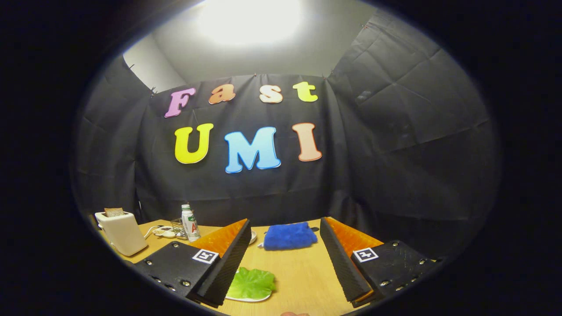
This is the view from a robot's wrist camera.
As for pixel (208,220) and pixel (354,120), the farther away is pixel (354,120).
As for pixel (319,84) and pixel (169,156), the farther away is pixel (319,84).
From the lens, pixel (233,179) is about 56.9 centimetres away.
